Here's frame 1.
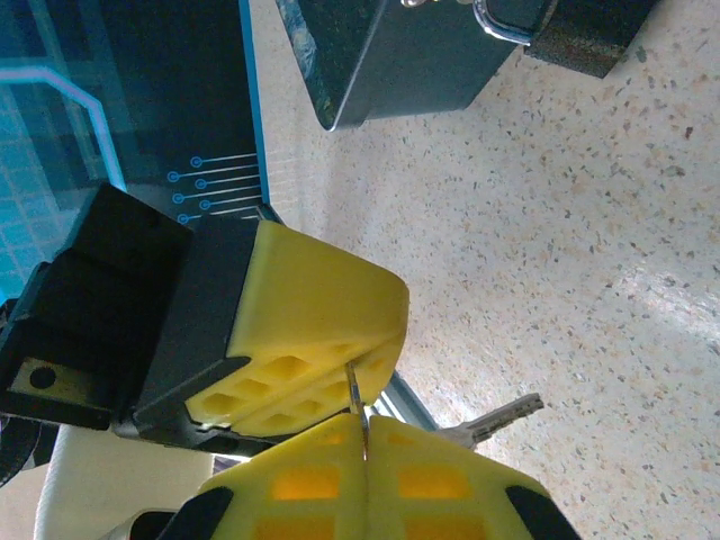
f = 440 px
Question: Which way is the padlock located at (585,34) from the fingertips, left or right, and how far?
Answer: Right: 6.7cm.

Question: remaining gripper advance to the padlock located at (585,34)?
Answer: ~8.5cm.

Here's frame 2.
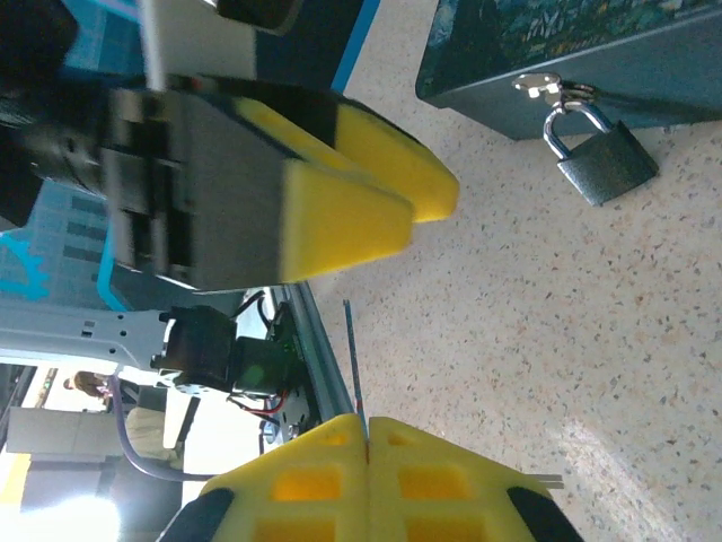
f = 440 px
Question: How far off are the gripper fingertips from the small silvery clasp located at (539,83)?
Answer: ~16.3cm.

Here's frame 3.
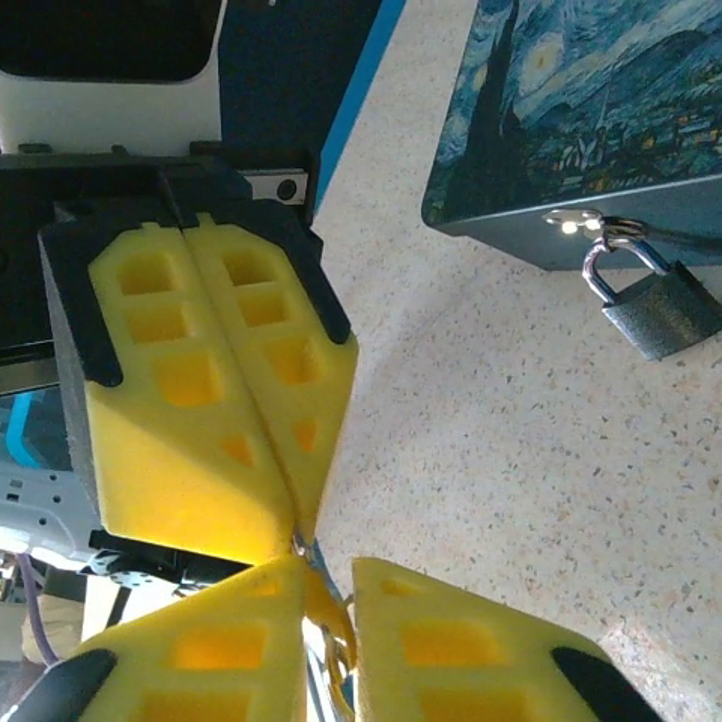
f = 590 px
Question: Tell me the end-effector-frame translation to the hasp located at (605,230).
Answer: Right: 9.8cm, up: 2.4cm and forward: 13.9cm.

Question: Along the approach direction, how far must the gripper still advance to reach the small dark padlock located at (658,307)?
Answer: ~12.9cm.

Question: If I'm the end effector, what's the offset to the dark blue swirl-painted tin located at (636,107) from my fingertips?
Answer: Right: 9.3cm, up: 6.5cm and forward: 12.3cm.

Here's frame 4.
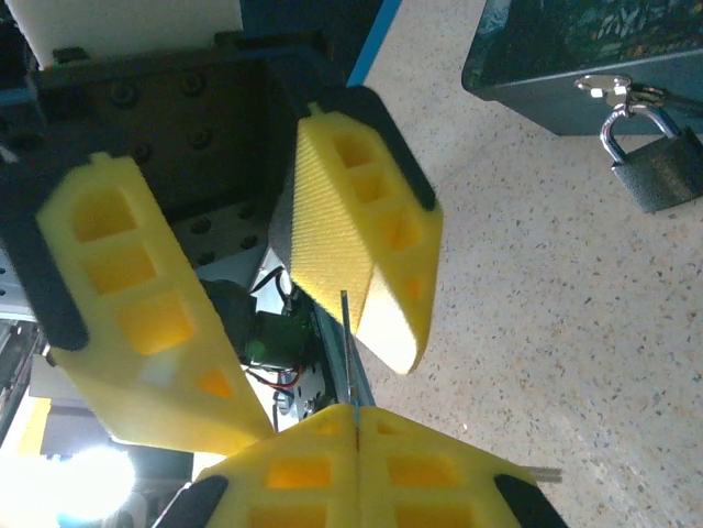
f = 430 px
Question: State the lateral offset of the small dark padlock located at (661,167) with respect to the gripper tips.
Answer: Right: 12.9cm.

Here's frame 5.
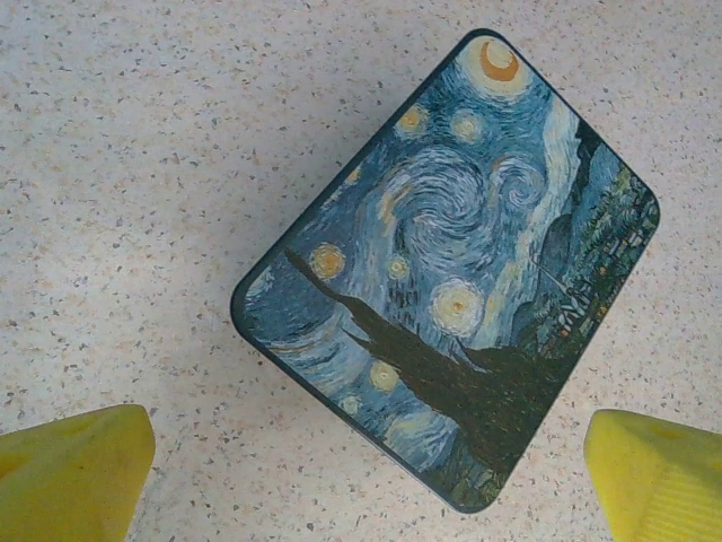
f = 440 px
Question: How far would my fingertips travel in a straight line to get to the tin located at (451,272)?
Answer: ~9.5cm.

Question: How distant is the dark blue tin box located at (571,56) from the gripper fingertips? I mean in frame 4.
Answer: ~16.8cm.

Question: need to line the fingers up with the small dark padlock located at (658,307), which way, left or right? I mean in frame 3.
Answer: Right.

